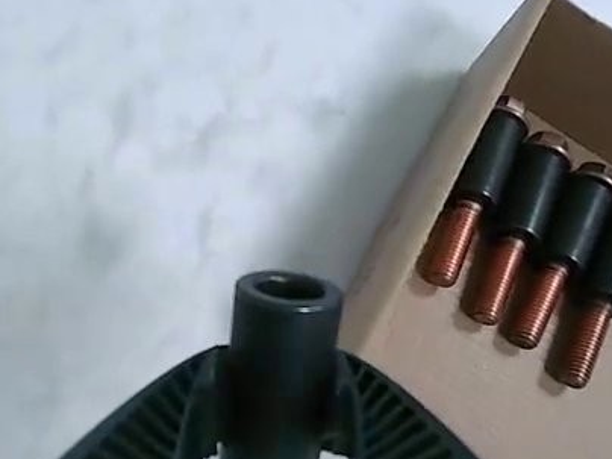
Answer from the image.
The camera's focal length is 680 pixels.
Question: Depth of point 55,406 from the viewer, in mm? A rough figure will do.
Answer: 189 mm

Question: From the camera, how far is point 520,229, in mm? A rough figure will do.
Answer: 228 mm

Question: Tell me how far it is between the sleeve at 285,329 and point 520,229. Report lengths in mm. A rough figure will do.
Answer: 134 mm

